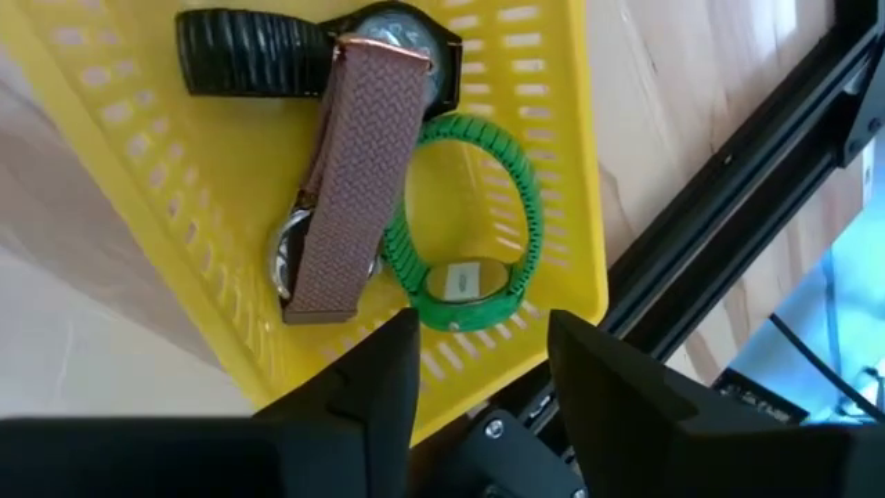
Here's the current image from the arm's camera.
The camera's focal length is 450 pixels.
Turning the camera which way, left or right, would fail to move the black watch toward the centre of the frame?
right
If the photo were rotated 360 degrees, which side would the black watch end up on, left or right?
left
